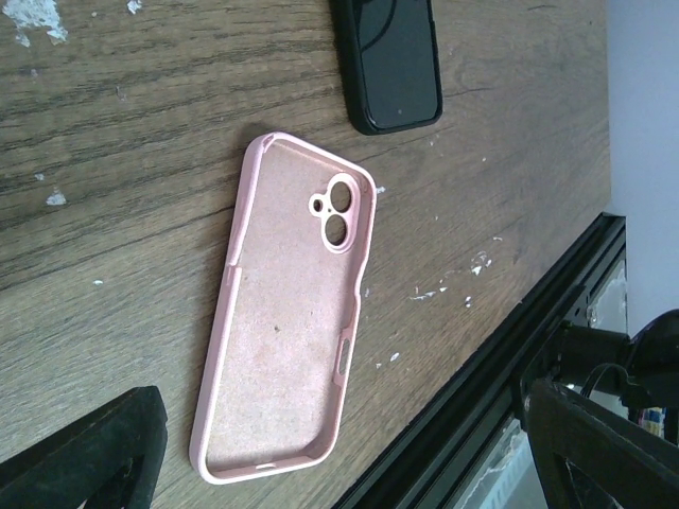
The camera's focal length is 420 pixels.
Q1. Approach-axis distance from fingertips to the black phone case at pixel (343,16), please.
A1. 16 cm

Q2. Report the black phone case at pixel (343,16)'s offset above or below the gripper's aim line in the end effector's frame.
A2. Up by 9 cm

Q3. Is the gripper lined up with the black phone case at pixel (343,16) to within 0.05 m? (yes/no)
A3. No

